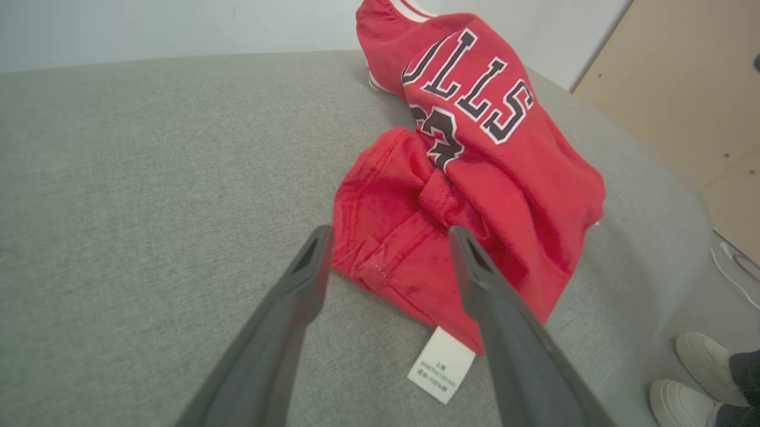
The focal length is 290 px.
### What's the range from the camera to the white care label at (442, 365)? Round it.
16 cm

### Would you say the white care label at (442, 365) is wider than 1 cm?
Yes

